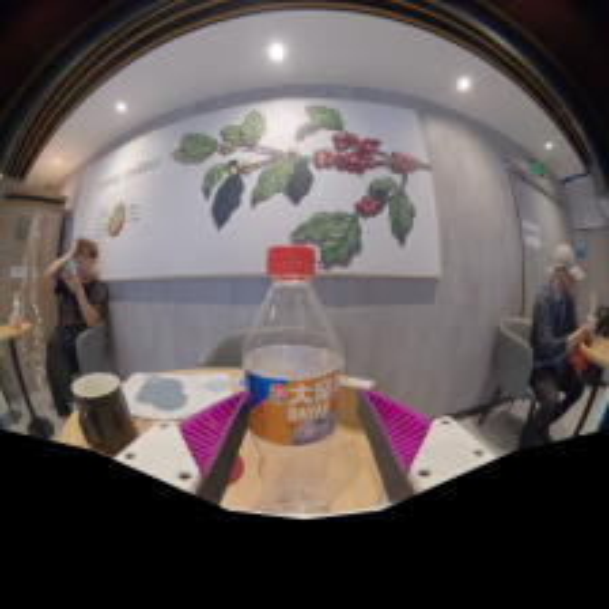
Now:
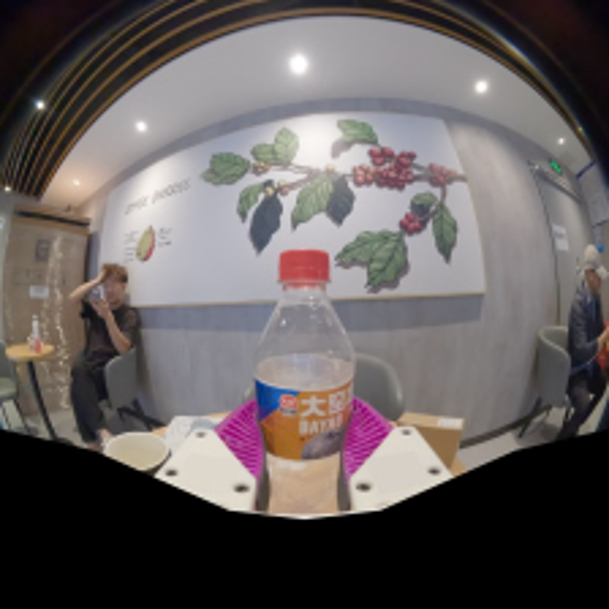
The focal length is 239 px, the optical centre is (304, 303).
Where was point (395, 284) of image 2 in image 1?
[347, 262]
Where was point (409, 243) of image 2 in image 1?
[363, 224]
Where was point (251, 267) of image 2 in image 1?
[212, 243]
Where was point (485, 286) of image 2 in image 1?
[440, 271]
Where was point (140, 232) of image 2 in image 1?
[111, 208]
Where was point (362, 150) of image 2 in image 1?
[327, 135]
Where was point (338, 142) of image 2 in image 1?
[304, 127]
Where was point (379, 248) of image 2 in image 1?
[333, 228]
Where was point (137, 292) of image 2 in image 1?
[106, 266]
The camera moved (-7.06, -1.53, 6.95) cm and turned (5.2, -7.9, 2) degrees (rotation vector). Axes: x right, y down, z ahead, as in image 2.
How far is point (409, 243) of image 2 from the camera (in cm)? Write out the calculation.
In image 1: (363, 224)
Lens distortion: too large to triangulate
Depth by eye ≈ 112.0 cm
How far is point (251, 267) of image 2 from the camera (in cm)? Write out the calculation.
In image 1: (212, 243)
Lens distortion: too large to triangulate
Depth by eye ≈ 127.8 cm
